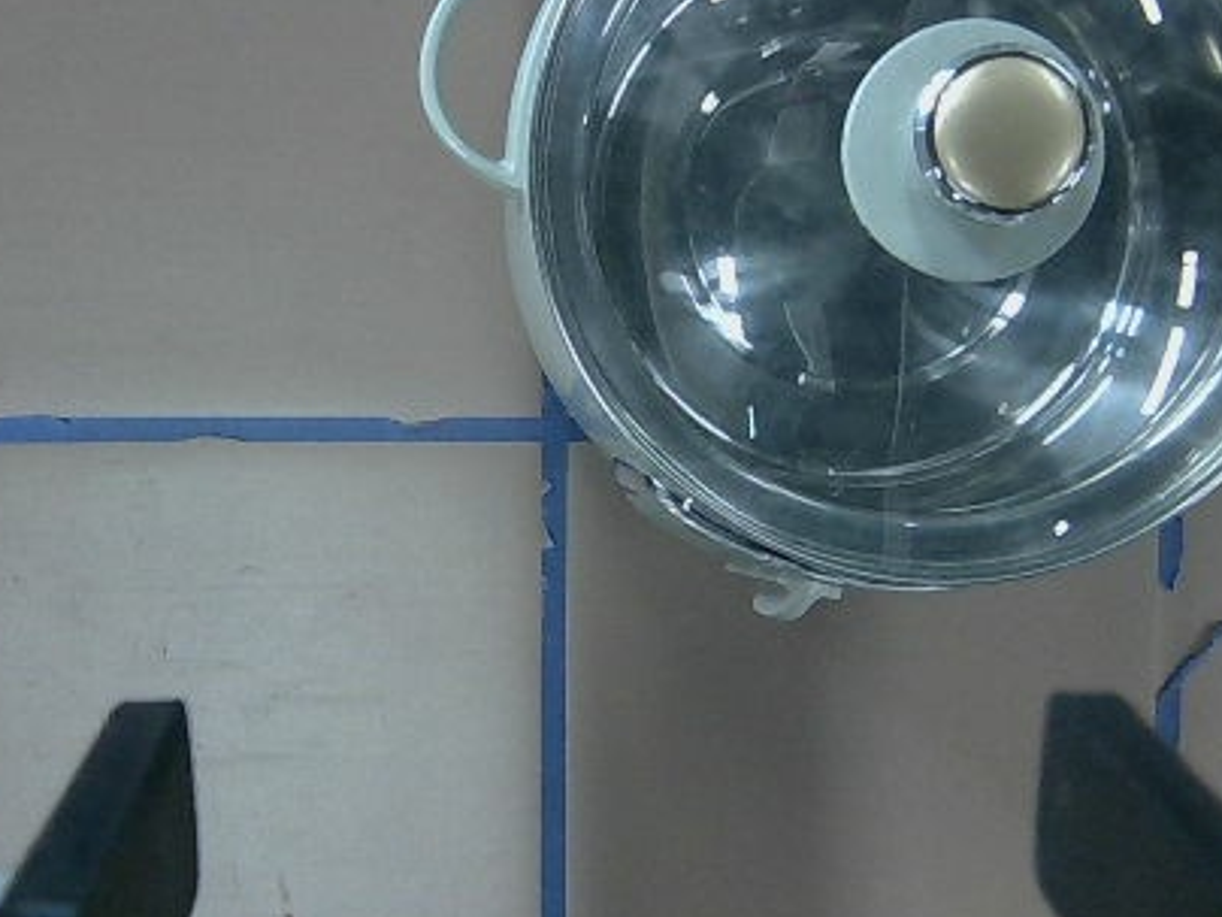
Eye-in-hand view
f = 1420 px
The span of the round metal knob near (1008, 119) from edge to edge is 1.5 inches.
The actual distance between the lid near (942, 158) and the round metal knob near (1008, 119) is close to 0.7 inches.
